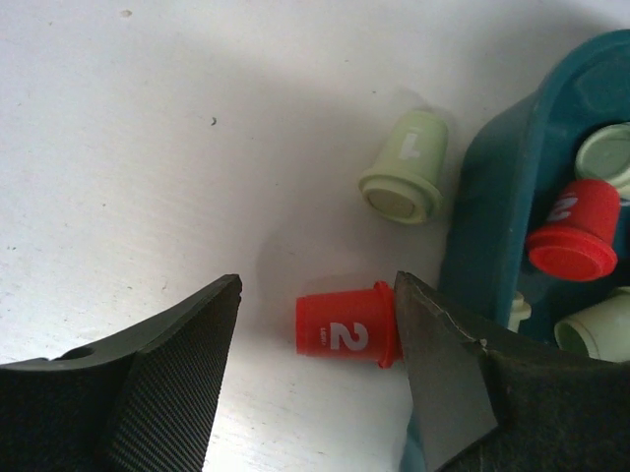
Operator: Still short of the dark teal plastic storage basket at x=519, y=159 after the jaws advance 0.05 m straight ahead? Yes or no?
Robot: no
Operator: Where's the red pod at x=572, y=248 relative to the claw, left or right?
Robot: right
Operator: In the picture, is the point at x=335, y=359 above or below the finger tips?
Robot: below
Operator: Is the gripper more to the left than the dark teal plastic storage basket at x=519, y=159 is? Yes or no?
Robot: yes
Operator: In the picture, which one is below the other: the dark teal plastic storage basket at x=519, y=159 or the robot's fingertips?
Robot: the robot's fingertips
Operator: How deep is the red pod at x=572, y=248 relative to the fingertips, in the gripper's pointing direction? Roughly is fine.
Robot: 2 cm
